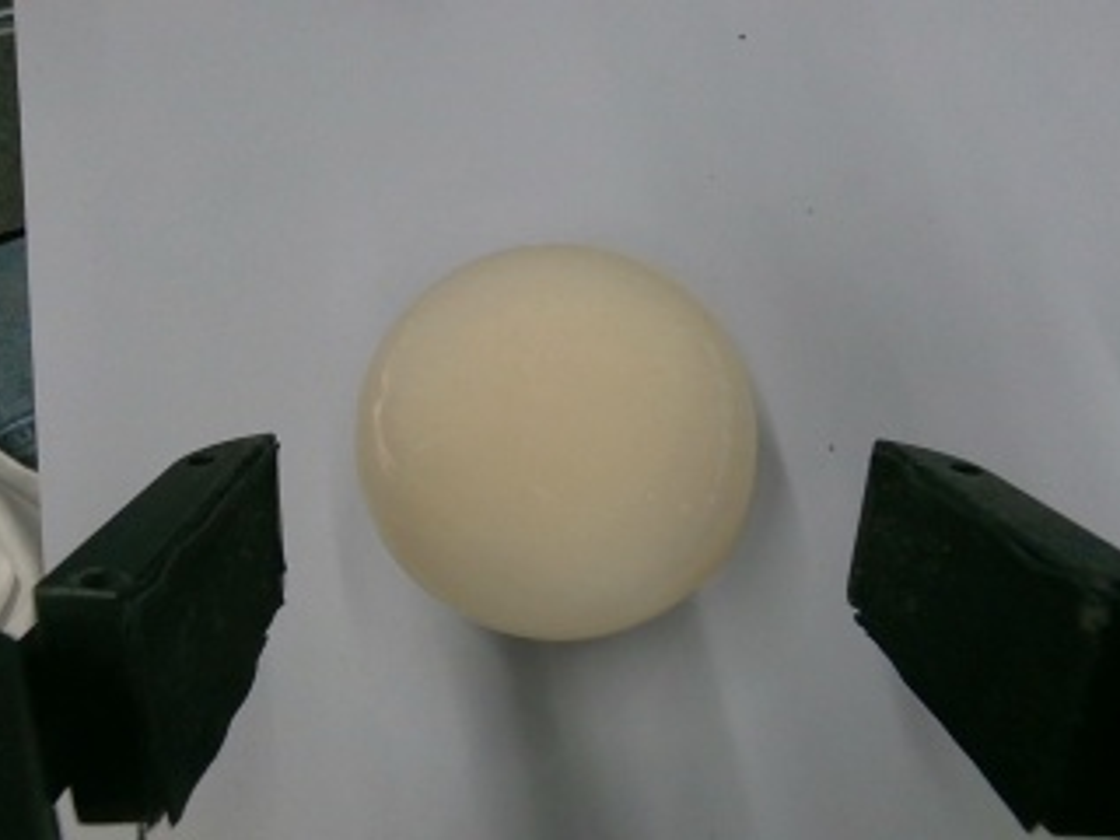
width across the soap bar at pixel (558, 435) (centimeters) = 6.3
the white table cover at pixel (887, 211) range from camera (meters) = 0.158
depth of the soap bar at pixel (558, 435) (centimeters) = 11.4
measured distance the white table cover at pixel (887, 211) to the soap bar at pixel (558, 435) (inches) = 3.8
